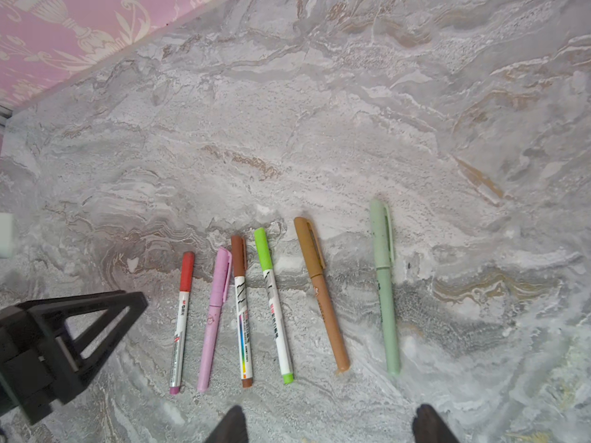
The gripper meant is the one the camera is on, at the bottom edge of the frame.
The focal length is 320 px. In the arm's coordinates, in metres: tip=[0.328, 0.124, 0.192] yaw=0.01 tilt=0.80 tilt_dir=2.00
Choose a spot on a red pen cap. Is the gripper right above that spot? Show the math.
Red pen cap: at (188, 255)
Going straight down, the gripper lands at: (413, 366)
Error right in the picture ≈ -0.243 m
Error up in the picture ≈ 0.101 m
Picture right, in the arm's axes = (cos(yaw), sin(yaw)) = (cos(0.01), sin(0.01)) = (1.000, 0.010)
Picture up, in the arm's axes = (-sin(yaw), cos(yaw)) = (-0.010, 1.000)
Move = error right · picture right + error up · picture up = -0.243 · (1.000, 0.010) + 0.101 · (-0.010, 1.000) = (-0.244, 0.099) m
Goal = tip + move = (0.328, 0.124) + (-0.244, 0.099) = (0.084, 0.223) m
Distance to move = √((-0.244)² + 0.099²) = 0.263 m
Lined up (within 0.02 m)? 0.263 ≥ 0.02, so no
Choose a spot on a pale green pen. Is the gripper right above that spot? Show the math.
Pale green pen: at (384, 243)
Going straight down, the gripper lands at: (413, 366)
Error right in the picture ≈ -0.017 m
Error up in the picture ≈ 0.093 m
Picture right, in the arm's axes = (cos(yaw), sin(yaw)) = (cos(0.01), sin(0.01)) = (1.000, 0.010)
Picture up, in the arm's axes = (-sin(yaw), cos(yaw)) = (-0.010, 1.000)
Move = error right · picture right + error up · picture up = -0.017 · (1.000, 0.010) + 0.093 · (-0.010, 1.000) = (-0.018, 0.093) m
Goal = tip + move = (0.328, 0.124) + (-0.018, 0.093) = (0.310, 0.217) m
Distance to move = √((-0.018)² + 0.093²) = 0.095 m
Lined up (within 0.02 m)? 0.095 ≥ 0.02, so no
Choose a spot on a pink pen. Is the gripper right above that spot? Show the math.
Pink pen: at (222, 261)
Going straight down, the gripper lands at: (413, 366)
Error right in the picture ≈ -0.190 m
Error up in the picture ≈ 0.091 m
Picture right, in the arm's axes = (cos(yaw), sin(yaw)) = (cos(0.01), sin(0.01)) = (1.000, 0.010)
Picture up, in the arm's axes = (-sin(yaw), cos(yaw)) = (-0.010, 1.000)
Move = error right · picture right + error up · picture up = -0.190 · (1.000, 0.010) + 0.091 · (-0.010, 1.000) = (-0.191, 0.089) m
Goal = tip + move = (0.328, 0.124) + (-0.191, 0.089) = (0.137, 0.213) m
Distance to move = √((-0.191)² + 0.089²) = 0.211 m
Lined up (within 0.02 m)? 0.211 ≥ 0.02, so no
